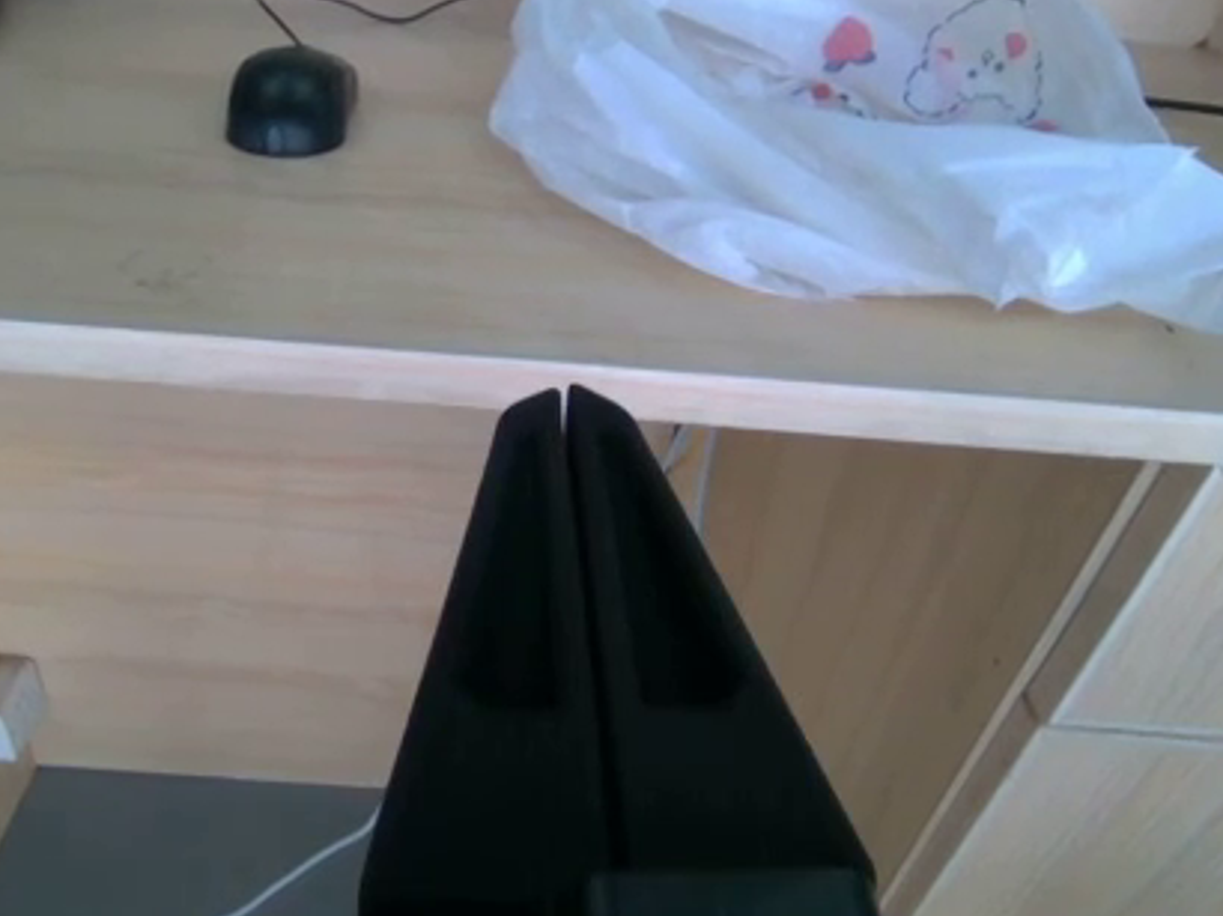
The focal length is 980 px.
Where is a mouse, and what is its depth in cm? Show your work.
Pixel: (293, 88)
Endpoints: (231, 101), (353, 101)
Size in pixels = 353 − 231 = 122 px
Actual size ≈ 5.2 cm
Depth = focal length × actual size / size in pixels = 980 × 5.2 / 122 = 41.8 cm
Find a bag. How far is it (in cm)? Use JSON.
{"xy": [929, 156], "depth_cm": 26.0}
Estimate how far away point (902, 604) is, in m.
0.49
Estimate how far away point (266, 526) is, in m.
0.97
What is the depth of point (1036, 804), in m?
0.40
